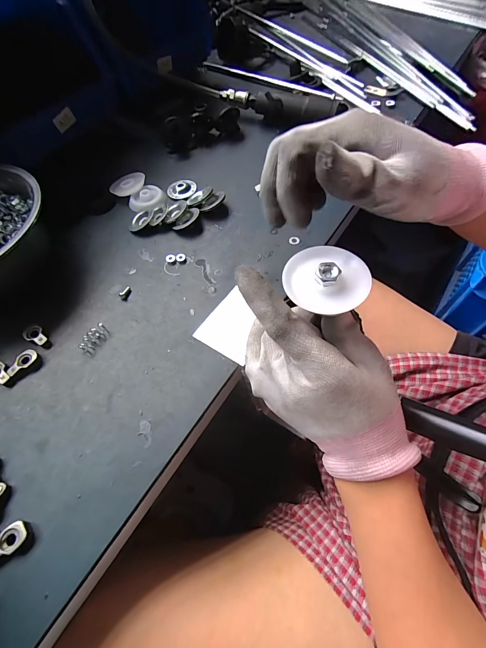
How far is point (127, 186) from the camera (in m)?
0.43
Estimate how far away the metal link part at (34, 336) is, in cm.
31.1
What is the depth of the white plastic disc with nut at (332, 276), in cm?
18.3
